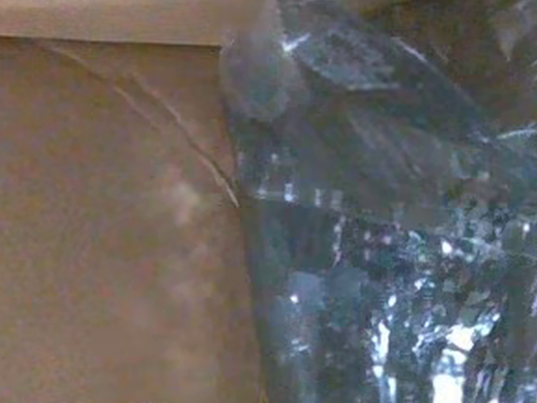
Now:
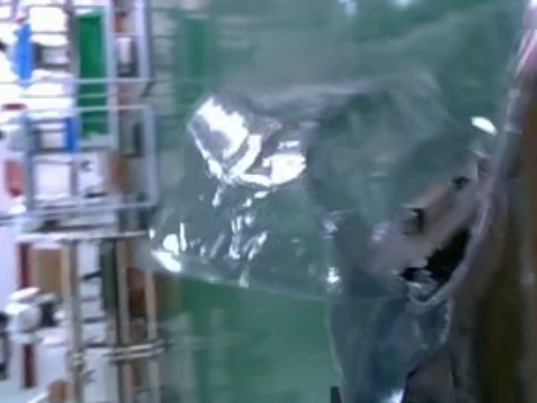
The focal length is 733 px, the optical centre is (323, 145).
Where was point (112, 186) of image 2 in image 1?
out of view
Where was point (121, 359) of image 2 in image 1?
out of view
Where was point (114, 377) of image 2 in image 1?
out of view
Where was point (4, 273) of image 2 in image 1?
out of view
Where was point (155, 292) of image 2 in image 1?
out of view
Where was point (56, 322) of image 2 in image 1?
out of view
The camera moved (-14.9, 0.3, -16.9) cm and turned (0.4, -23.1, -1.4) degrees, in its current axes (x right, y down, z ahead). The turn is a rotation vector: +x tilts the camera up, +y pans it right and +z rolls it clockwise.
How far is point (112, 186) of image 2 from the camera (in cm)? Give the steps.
Same point in image 1: out of view, so can't triangulate
Depth by eye ≈ 618.9 cm
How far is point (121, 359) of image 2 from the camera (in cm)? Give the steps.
Same point in image 1: out of view, so can't triangulate
Depth by eye ≈ 603.6 cm
